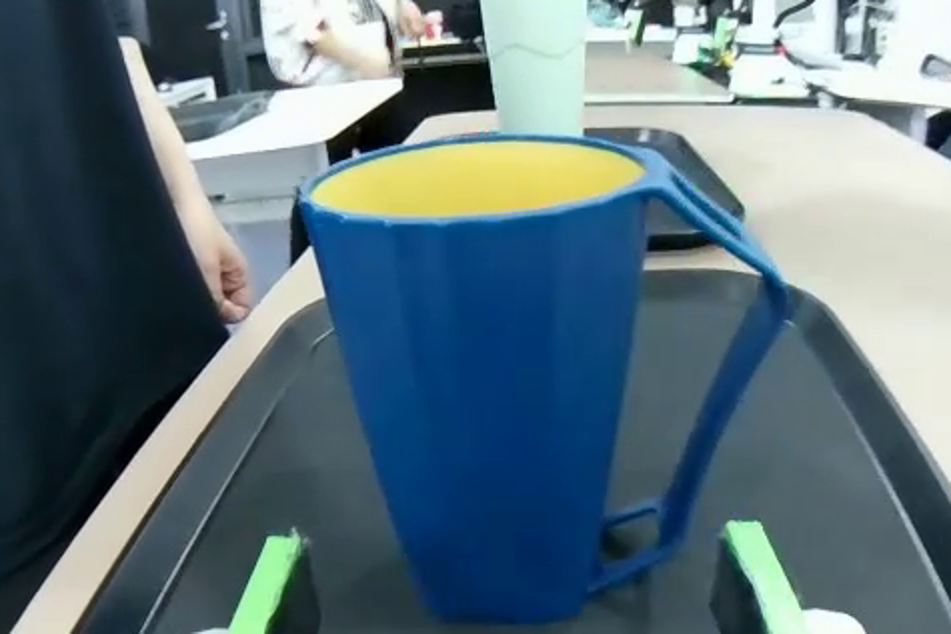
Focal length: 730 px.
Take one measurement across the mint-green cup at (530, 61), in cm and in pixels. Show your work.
True span: about 7.6 cm
Opposite edges: (489, 61), (585, 61)
Apparent span = 585 - 489 = 96 px
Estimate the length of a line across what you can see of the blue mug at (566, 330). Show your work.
True span: about 12.4 cm
Opposite edges: (514, 137), (634, 577)
Apparent span = sqrt((634 - 514)^2 + (577 - 137)^2) = 456 px
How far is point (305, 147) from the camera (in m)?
0.955
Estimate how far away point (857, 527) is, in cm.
20.6
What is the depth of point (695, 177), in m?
0.561
